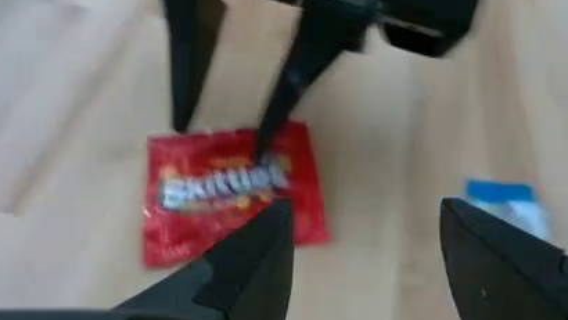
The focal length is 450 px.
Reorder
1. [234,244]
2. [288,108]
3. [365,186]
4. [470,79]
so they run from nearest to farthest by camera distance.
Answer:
[234,244], [288,108], [365,186], [470,79]

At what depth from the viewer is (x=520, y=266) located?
2.70 inches

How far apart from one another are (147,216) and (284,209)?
0.444 feet

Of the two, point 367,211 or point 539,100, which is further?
point 539,100

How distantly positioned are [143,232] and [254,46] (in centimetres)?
13.7

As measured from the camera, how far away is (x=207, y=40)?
0.708 feet

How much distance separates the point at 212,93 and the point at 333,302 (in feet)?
0.452

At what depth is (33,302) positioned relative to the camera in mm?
196

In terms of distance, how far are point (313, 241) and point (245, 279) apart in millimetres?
140

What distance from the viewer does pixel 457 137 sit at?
239 mm

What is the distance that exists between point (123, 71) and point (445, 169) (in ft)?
0.637

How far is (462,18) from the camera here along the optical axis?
0.166m

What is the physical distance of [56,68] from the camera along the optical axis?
0.912 feet

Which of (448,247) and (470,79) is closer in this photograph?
(448,247)

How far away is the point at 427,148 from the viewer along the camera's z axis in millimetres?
236

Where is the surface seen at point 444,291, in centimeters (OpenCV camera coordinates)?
(6.9, 5.7, 19.0)

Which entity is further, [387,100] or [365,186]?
[387,100]

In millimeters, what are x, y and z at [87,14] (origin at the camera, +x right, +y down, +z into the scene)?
(-130, -98, 309)

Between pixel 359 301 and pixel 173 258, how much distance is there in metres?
0.083

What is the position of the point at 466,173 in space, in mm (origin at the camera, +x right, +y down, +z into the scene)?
(95, 7, 226)

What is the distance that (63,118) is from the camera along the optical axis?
0.255 meters

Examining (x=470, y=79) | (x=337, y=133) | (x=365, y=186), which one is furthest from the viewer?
(x=470, y=79)

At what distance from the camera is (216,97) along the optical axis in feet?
0.859
